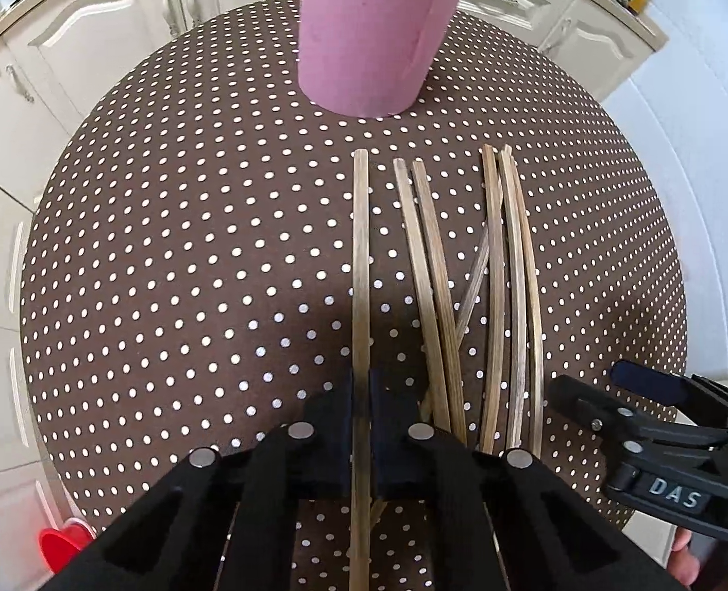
(1) In terms of distance from the camera, by what margin does point (365,122) exceed point (346,536)? Use cm.
Solution: 4.5 cm
(2) Does the pink cup @ (369,40) fall at a range of less than 22 cm from the camera? Answer yes or no.
Solution: yes
(3) Find which of point (343,407) and the round brown polka-dot table @ (179,282) lies farther from the camera.
Solution: the round brown polka-dot table @ (179,282)
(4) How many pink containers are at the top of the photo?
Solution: There is one pink container at the top.
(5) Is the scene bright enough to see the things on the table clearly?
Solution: Yes, the scene is well lit and the things on the table are easy to see.
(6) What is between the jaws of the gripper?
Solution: A long, thin wooden stick is between the gripper's jaws.
